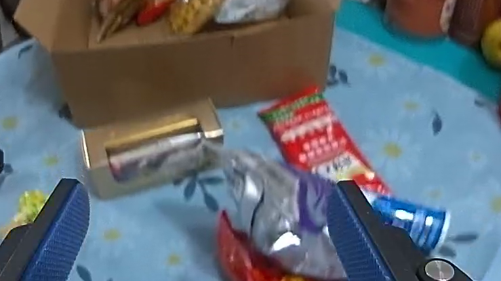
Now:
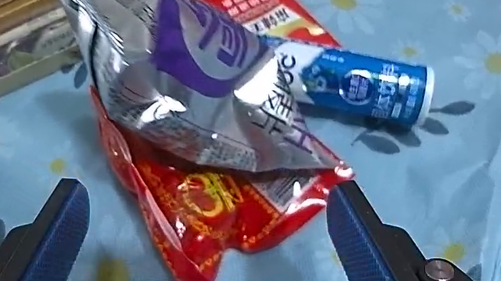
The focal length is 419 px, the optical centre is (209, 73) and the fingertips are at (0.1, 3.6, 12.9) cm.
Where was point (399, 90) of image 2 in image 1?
[425, 227]
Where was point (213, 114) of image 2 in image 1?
[306, 241]
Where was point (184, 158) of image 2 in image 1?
[285, 268]
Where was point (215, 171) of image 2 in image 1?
[301, 276]
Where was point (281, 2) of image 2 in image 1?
[346, 150]
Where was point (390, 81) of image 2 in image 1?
[420, 221]
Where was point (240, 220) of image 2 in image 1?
out of view
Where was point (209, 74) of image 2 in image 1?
[300, 213]
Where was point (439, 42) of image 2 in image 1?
[458, 187]
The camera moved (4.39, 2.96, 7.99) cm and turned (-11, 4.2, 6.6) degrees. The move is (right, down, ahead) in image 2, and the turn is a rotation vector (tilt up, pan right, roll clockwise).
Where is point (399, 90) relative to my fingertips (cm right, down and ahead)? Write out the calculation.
Same point in image 1: (425, 227)
Lens distortion: too large to triangulate
Depth ≈ 17.1 cm
Right of the camera ≈ 8.4 cm
Down from the camera ≈ 0.8 cm
From the fingertips = (right, down, depth) - fingertips = (8.4, 0.8, 17.1) - (0.1, 3.6, 12.9) = (8.3, -2.8, 4.2) cm
Between the fingers? no
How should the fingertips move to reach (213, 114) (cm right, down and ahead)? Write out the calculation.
Same point in image 1: (306, 241)
Lens distortion: too large to triangulate
Depth ≈ 13.6 cm
Right of the camera = (x - centre x) * depth / focal length = (213 - 209) * 13.6 / 419 = 0.1 cm
Down from the camera = (y - centre y) * depth / focal length = (114 - 73) * 13.6 / 419 = 1.3 cm
From the fingertips = (right, down, depth) - fingertips = (0.1, 1.3, 13.6) - (0.1, 3.6, 12.9) = (0.0, -2.3, 0.7) cm
Between the fingers? no
